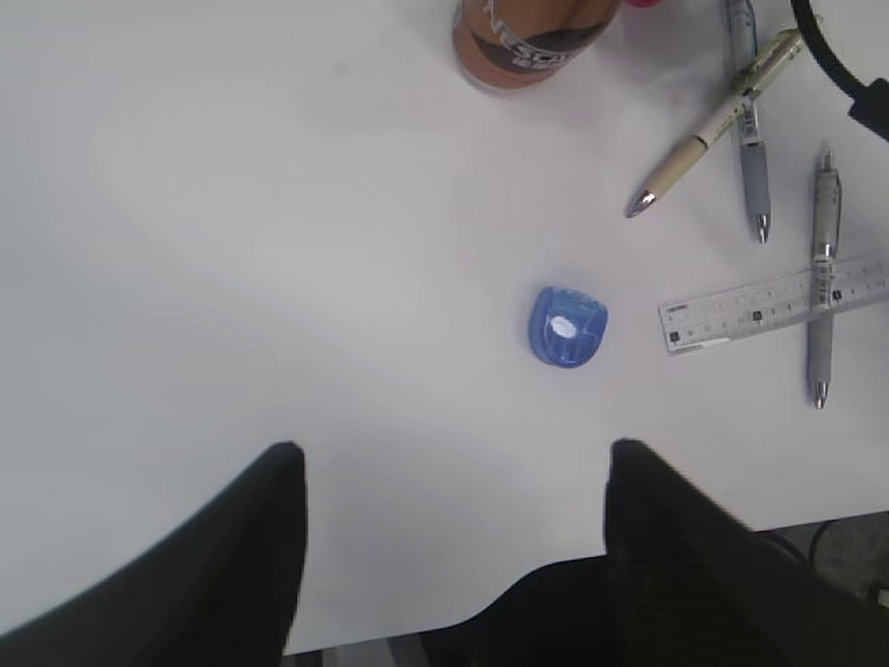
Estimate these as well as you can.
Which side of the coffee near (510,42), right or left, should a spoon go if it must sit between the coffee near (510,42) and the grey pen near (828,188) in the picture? Right
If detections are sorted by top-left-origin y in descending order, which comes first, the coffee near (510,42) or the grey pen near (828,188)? The grey pen
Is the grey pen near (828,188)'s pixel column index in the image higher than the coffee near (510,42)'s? Yes
